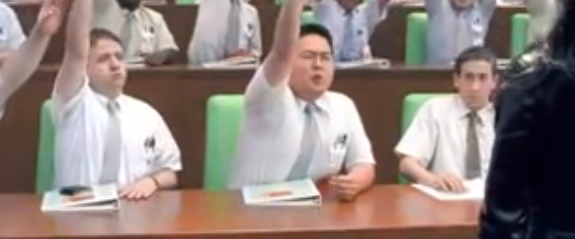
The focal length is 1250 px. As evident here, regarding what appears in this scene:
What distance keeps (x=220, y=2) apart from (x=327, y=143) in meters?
2.90

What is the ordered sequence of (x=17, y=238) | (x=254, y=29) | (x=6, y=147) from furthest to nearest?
(x=254, y=29) → (x=6, y=147) → (x=17, y=238)

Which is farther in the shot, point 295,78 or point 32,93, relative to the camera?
point 32,93

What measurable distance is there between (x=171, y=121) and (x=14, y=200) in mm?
2317

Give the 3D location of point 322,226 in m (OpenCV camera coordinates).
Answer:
(0.08, 0.25, 2.92)

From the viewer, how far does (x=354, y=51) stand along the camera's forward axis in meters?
6.81

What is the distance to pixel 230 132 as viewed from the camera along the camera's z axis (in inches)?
160

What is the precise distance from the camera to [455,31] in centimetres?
680

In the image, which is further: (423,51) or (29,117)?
(423,51)

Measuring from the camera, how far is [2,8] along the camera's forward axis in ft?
21.2

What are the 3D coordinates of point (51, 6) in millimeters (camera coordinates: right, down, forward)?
(-732, -350, 3857)

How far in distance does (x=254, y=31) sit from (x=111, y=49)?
2.76 m

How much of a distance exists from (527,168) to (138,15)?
5225mm

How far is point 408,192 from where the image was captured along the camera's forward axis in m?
3.51

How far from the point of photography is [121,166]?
4119 mm

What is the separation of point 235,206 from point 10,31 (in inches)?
141

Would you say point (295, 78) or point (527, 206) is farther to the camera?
point (295, 78)

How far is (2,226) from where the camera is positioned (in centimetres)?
290

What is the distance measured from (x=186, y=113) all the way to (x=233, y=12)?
124cm

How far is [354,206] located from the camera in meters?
3.24

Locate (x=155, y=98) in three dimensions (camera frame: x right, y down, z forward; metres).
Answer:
(-0.59, -0.09, 5.61)

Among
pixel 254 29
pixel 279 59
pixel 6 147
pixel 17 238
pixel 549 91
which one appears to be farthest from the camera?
pixel 254 29

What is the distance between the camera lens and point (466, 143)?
4185mm
